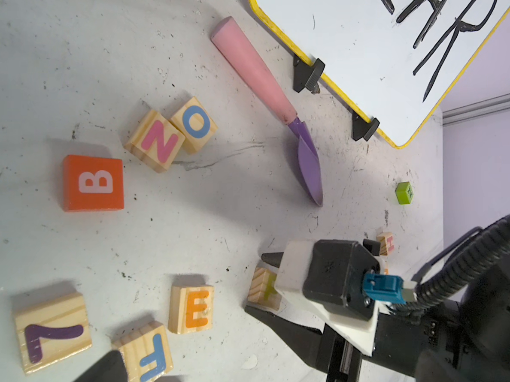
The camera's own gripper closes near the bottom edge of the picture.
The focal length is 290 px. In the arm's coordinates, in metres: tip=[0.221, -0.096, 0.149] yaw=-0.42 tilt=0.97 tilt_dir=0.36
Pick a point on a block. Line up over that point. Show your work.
Block: at (51, 326)
Where the gripper would land: (123, 310)
Gap right in the picture ≈ -0.041 m
Gap up in the picture ≈ -0.001 m
Picture right, in the arm's axes = (cos(yaw), sin(yaw)) = (cos(-0.42), sin(-0.42)) = (0.913, -0.408)
Picture up, in the arm's axes = (-sin(yaw), cos(yaw)) = (0.408, 0.913)
Move = gap right × picture right + gap up × picture up = -0.041 × (0.913, -0.408) + (-0.001) × (0.408, 0.913) = (-0.038, 0.016) m
New position = tip + move = (0.221, -0.096) + (-0.038, 0.016) = (0.183, -0.080) m
Length of the move = √((-0.038)² + 0.016²) = 0.041 m
Lined up before moving (within 0.02 m)? 0.041 ≥ 0.02, so no
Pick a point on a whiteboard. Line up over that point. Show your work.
Whiteboard: at (348, 6)
Where the gripper would land: (123, 310)
Gap right in the picture ≈ 0.184 m
Gap up in the picture ≈ 0.282 m
Picture right, in the arm's axes = (cos(yaw), sin(yaw)) = (cos(-0.42), sin(-0.42)) = (0.913, -0.408)
Picture up, in the arm's axes = (-sin(yaw), cos(yaw)) = (0.408, 0.913)
Move = gap right × picture right + gap up × picture up = 0.184 × (0.913, -0.408) + 0.282 × (0.408, 0.913) = (0.283, 0.182) m
New position = tip + move = (0.221, -0.096) + (0.283, 0.182) = (0.504, 0.086) m
Length of the move = √(0.283² + 0.182²) = 0.336 m
Lined up before moving (within 0.02 m)? 0.336 ≥ 0.02, so no
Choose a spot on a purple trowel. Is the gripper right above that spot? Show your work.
Purple trowel: at (228, 38)
Where the gripper would land: (123, 310)
Gap right in the picture ≈ 0.060 m
Gap up in the picture ≈ 0.204 m
Picture right, in the arm's axes = (cos(yaw), sin(yaw)) = (cos(-0.42), sin(-0.42)) = (0.913, -0.408)
Picture up, in the arm's axes = (-sin(yaw), cos(yaw)) = (0.408, 0.913)
Move = gap right × picture right + gap up × picture up = 0.060 × (0.913, -0.408) + 0.204 × (0.408, 0.913) = (0.138, 0.162) m
New position = tip + move = (0.221, -0.096) + (0.138, 0.162) = (0.359, 0.066) m
Length of the move = √(0.138² + 0.162²) = 0.213 m
Lined up (within 0.02 m)? 0.213 ≥ 0.02, so no
